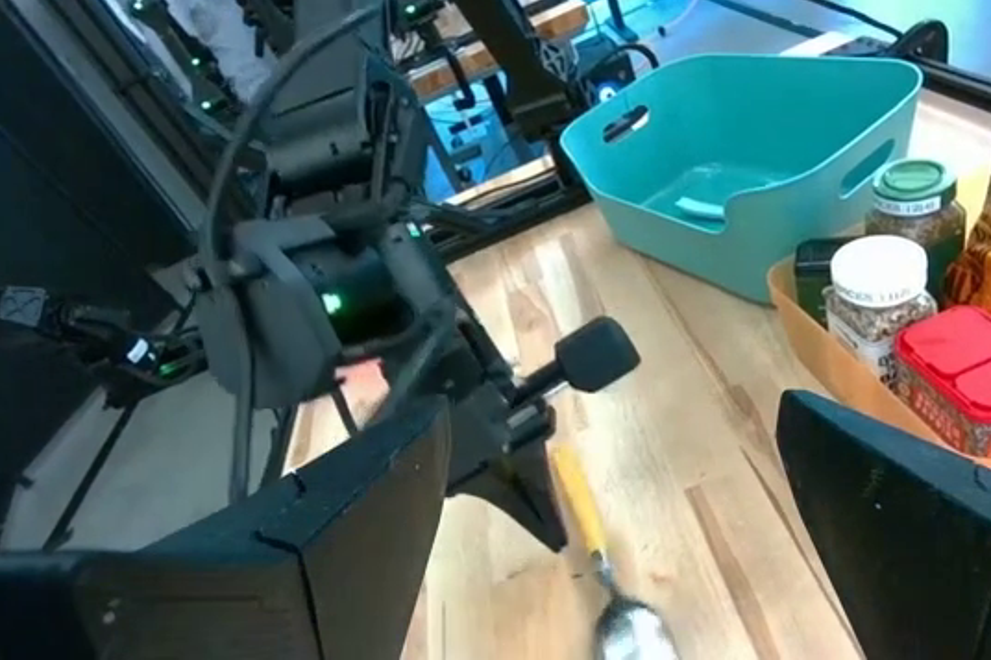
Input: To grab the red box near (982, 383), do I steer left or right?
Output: Right, no doubt.
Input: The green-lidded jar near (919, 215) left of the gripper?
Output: No.
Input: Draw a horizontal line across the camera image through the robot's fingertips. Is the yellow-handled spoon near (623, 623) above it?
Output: No.
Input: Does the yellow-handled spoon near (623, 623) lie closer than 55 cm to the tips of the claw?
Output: Yes.
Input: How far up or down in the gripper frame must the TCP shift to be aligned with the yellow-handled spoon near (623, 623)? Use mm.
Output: Move the gripper 212 mm down.
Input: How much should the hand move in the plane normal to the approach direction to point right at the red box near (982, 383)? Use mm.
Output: Go 173 mm right and 63 mm down.
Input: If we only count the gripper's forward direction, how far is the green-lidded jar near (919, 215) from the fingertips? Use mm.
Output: Estimated 249 mm.
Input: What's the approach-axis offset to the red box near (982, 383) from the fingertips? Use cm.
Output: Close to 14.4 cm.
